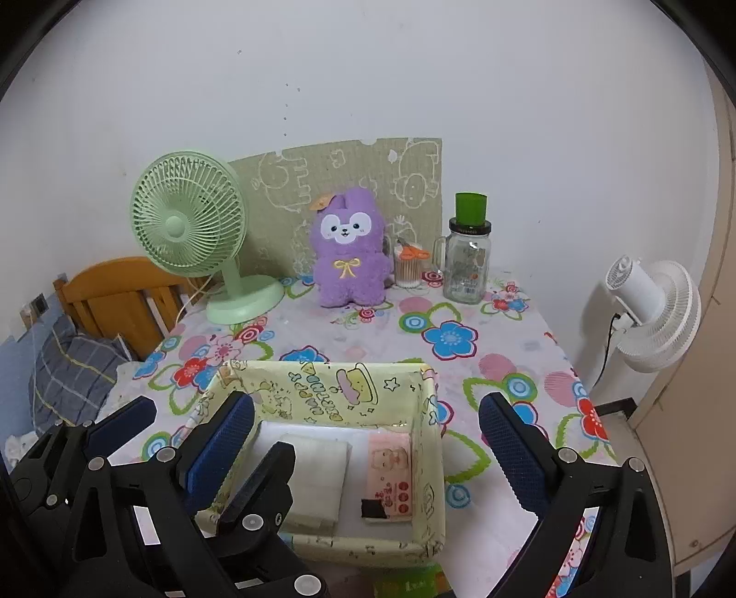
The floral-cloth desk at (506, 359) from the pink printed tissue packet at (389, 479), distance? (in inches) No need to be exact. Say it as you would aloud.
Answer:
Nine inches.
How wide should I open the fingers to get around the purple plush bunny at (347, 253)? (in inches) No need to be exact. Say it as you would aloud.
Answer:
Five inches.
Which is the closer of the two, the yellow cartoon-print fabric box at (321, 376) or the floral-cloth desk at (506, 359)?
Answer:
The yellow cartoon-print fabric box.
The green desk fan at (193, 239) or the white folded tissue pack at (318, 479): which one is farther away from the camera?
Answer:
The green desk fan.
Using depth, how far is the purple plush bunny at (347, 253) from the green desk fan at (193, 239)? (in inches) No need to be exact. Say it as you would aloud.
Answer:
Ten inches.
